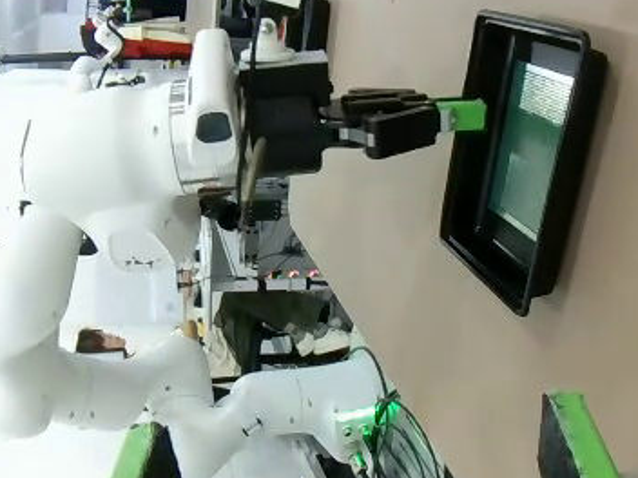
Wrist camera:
How far off is the surface at (153, 158) from whoever took this picture?
Approx. 447mm.
Depth to the surface at (245, 263), please.
Approx. 3280mm.
Where along the depth axis is the surface at (385, 381), counting from the camera?
Approx. 1080mm.
How far away from the viewer does the surface at (89, 107) sit?
Approx. 452mm.
Find the distance between the surface at (481, 446) and the camera.
Approx. 525mm.
Seen from the camera, which is farther off, the surface at (80, 113) or the surface at (370, 406)?
The surface at (370, 406).
